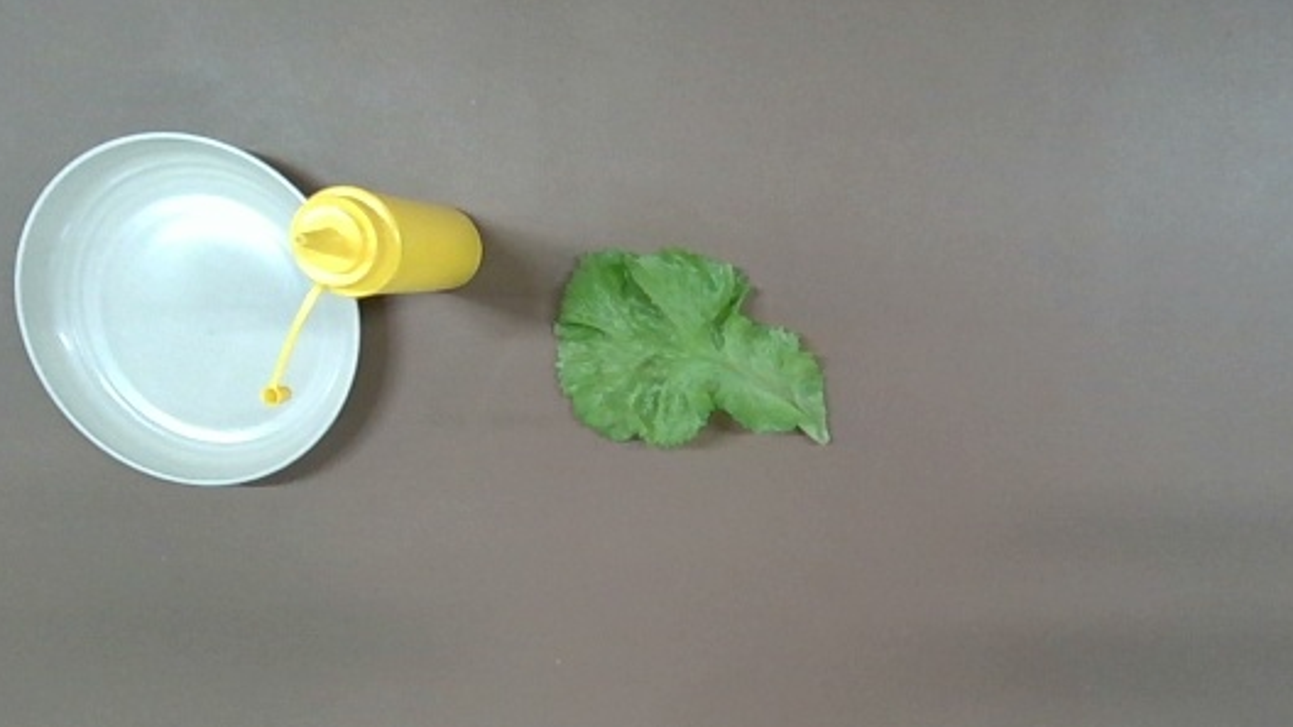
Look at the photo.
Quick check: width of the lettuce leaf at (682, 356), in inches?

Around 5.7 inches, I'd say.

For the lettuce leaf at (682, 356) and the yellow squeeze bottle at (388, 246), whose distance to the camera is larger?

The lettuce leaf, it's more distant.

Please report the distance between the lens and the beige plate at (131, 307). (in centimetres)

The beige plate at (131, 307) sits about 55.5 centimetres away.

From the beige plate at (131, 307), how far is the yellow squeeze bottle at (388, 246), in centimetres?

They're about 25.0 centimetres apart.

